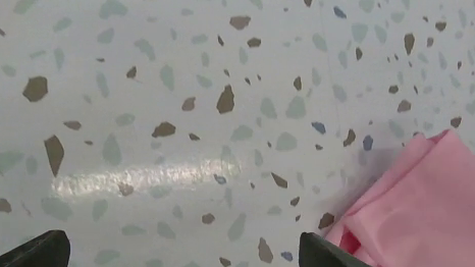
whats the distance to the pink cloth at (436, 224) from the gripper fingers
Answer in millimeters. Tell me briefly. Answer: The gap from the gripper tips to the pink cloth at (436, 224) is around 238 mm.
